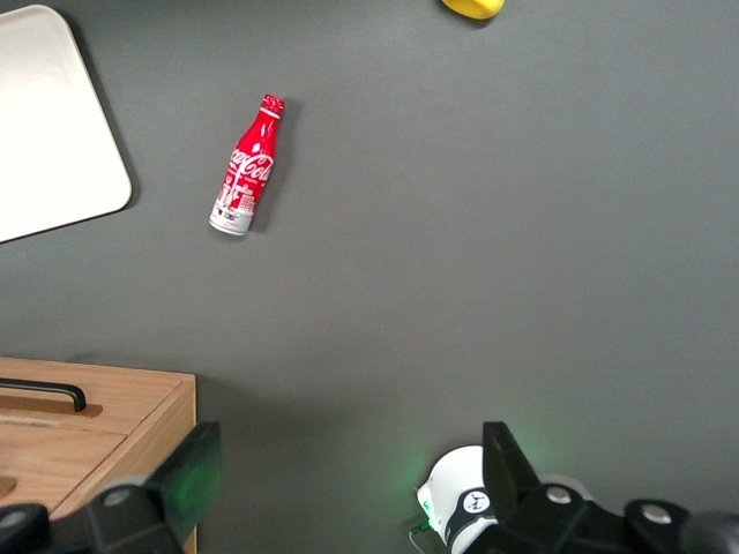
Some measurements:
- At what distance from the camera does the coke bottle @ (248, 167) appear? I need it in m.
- 0.583 metres
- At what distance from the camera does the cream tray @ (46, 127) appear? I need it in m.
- 0.609 metres
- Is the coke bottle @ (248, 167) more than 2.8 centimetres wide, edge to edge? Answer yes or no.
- yes
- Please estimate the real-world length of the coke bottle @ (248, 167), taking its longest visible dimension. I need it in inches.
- 7.6 inches
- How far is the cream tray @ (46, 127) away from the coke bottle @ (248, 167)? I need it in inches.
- 11.7 inches
